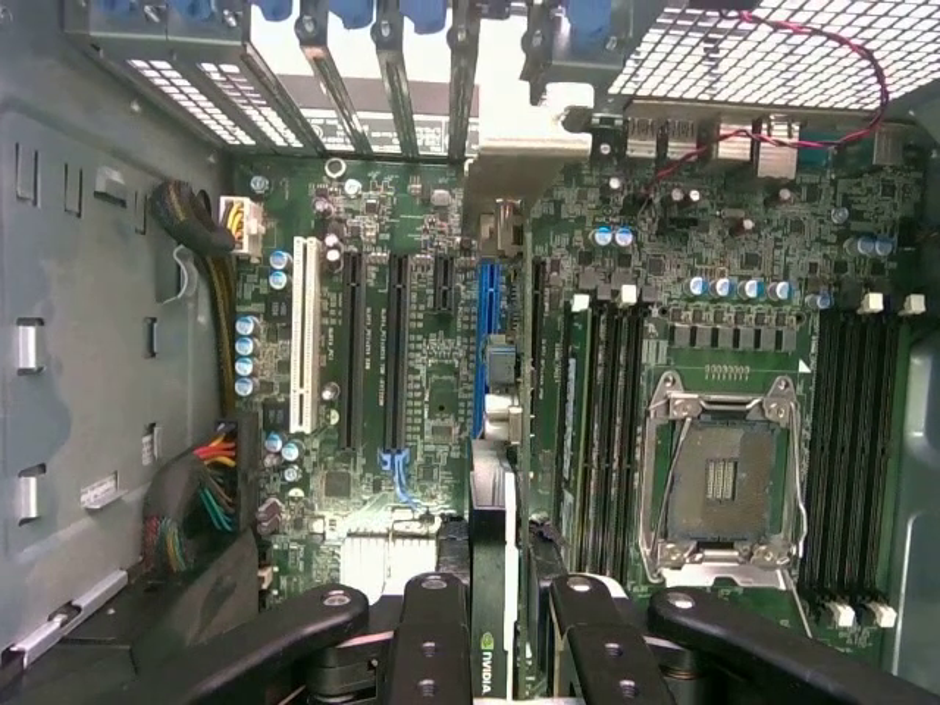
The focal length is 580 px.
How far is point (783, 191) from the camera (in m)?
0.26
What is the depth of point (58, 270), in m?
0.15
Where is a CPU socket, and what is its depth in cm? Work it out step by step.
Location: (723, 514)
Endpoints: (718, 578), (726, 394)
Span in the image = √((726 - 718)² + (578 - 394)²) = 184 px
True span ≈ 8.7 cm
Depth = focal length · true span / span in the image = 580 · 8.7 / 184 = 27.4 cm
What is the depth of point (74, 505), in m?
0.17
